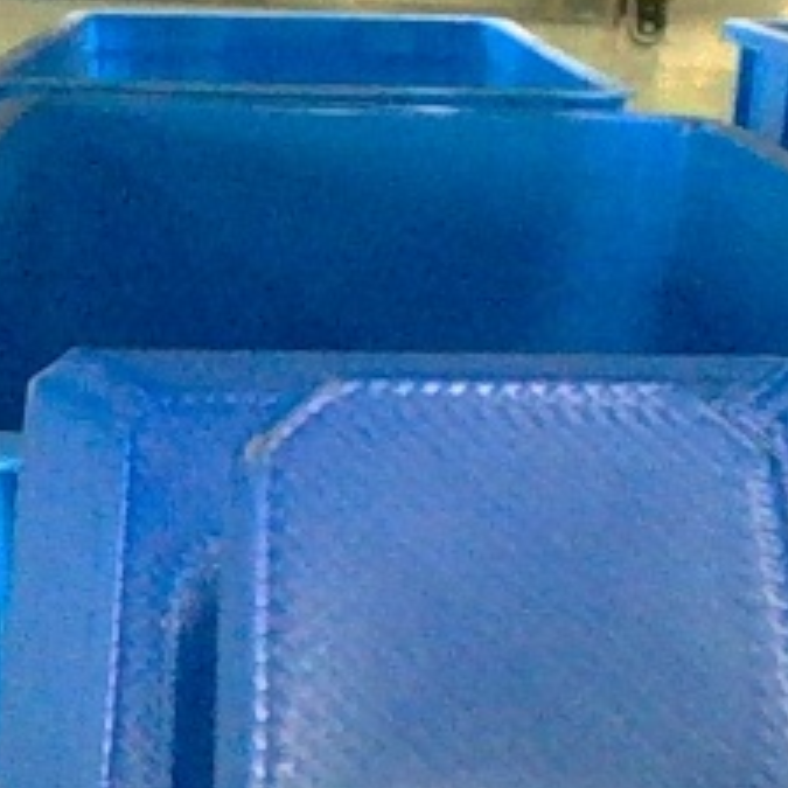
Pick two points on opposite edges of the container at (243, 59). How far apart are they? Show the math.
Physical span ≈ 32.8 cm
Edge pixels: (1, 59), (569, 59)
Apparent span = 569 − 1 = 568 px
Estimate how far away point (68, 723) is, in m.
0.063
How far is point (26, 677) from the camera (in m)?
0.065
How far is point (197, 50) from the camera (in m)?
1.050
